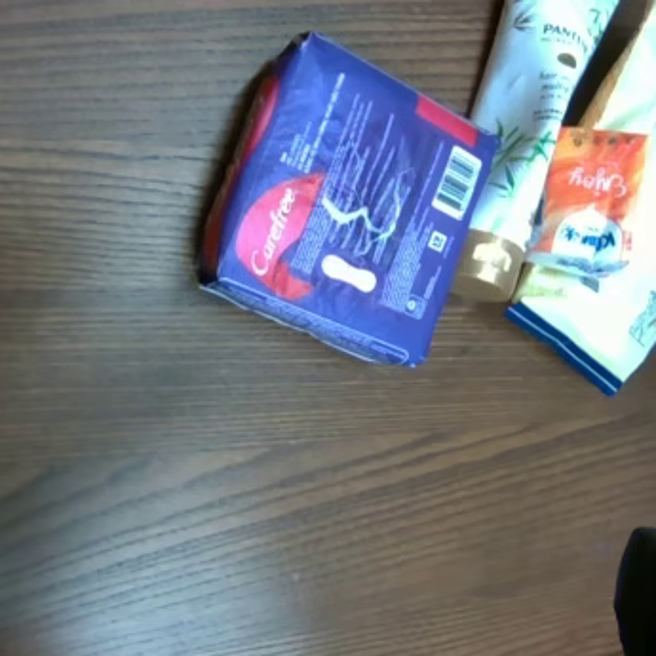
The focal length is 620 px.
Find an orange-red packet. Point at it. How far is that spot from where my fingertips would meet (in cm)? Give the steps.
Where the fingertips would meet: at (275, 562), depth ≈ 9.5 cm
Orange-red packet: at (586, 240), depth ≈ 32.0 cm
Forward = object depth - fingertip depth = 32.0 - 9.5 = 22.5 cm
Right of the fingertips ≈ 15.9 cm
Down from the fingertips ≈ -8.7 cm
Straight-line distance = sqrt(forward^2 + right^2 + down^2) = sqrt(22.5^2 + 15.9^2 + (-8.7)^2) = 28.9 cm
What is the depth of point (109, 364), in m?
0.321
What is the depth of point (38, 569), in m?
0.324
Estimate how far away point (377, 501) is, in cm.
38.2
